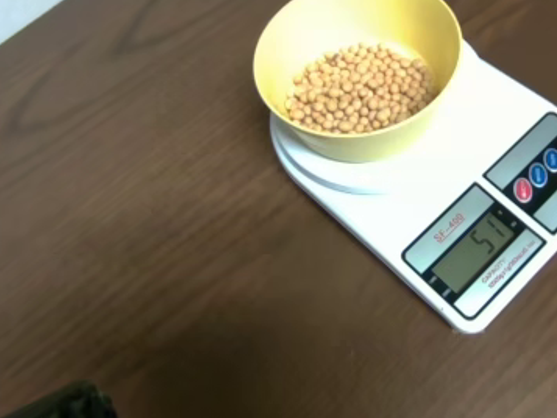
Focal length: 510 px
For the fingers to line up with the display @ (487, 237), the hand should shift 7.8 cm to the right.
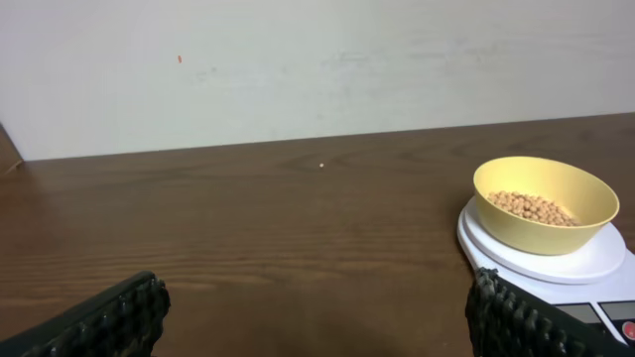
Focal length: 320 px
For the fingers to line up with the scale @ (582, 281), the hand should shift 23.1 cm to the right.
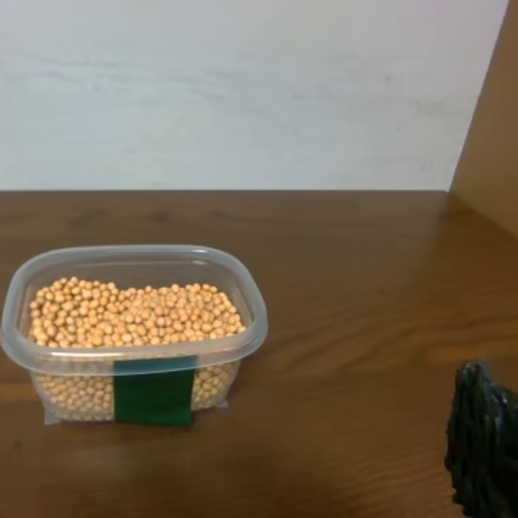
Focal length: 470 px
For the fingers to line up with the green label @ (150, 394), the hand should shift 3.5 cm to the left.
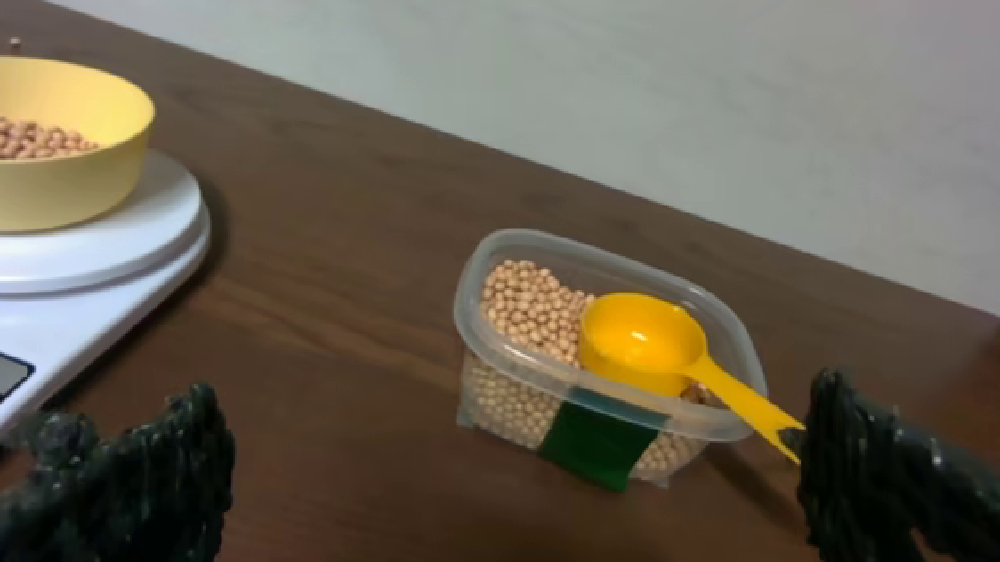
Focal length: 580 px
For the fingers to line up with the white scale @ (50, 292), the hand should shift 21.3 cm to the left.
